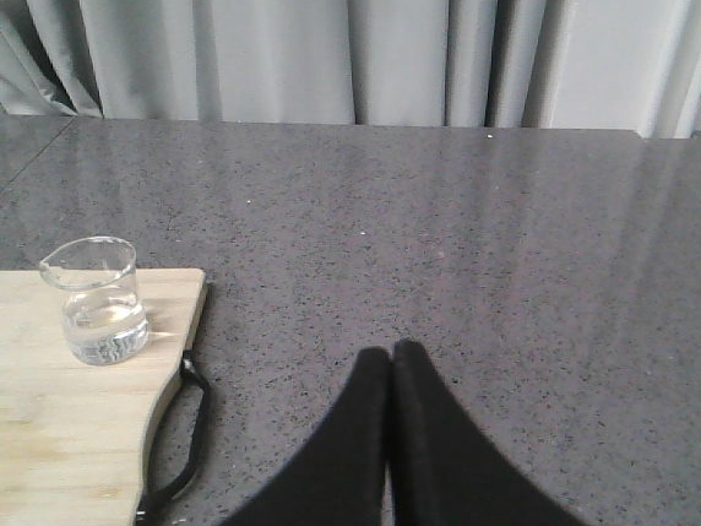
left or right of the jaws: the black handle
Answer:
Left
Would a 5cm advance of the TCP along its approach vector fall short of the black handle? Yes or no?
Answer:
Yes
For the hand to aim right at the black handle, up or down according to its camera?
Answer:
Down
